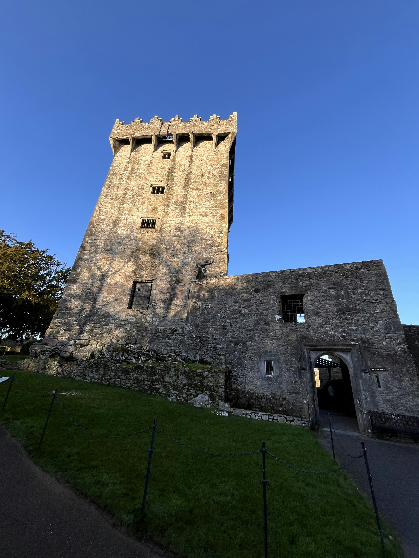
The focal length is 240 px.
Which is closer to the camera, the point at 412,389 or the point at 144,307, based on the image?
the point at 412,389

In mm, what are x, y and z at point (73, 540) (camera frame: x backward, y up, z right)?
(-3188, -3417, -1781)

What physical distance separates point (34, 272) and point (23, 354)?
7.17 meters

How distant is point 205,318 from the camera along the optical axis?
47.3ft

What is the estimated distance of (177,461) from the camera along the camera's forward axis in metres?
5.48

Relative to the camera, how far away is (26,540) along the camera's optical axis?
10.1ft

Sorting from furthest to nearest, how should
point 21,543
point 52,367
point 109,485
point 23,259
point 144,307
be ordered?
point 23,259, point 144,307, point 52,367, point 109,485, point 21,543

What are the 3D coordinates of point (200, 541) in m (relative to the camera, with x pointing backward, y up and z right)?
(-3.29, -3.55, -0.12)

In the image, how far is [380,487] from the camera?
541 centimetres

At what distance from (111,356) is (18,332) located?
14840mm

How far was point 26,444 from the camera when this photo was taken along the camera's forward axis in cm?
554

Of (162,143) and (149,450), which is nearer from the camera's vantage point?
(149,450)

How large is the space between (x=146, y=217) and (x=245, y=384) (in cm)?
1481

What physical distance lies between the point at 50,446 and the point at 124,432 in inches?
70.4

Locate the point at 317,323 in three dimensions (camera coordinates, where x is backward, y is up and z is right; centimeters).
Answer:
(-1181, -214, 524)

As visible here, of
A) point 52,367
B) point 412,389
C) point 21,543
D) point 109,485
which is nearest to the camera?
point 21,543

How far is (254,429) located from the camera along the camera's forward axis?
8625mm

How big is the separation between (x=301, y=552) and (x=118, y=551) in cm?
241

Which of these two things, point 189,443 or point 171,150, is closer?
point 189,443

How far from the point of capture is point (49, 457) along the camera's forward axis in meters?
5.06

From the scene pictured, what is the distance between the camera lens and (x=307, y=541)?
3.45 metres

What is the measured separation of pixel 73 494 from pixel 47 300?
21.6 metres

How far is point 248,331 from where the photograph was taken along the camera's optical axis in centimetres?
1297
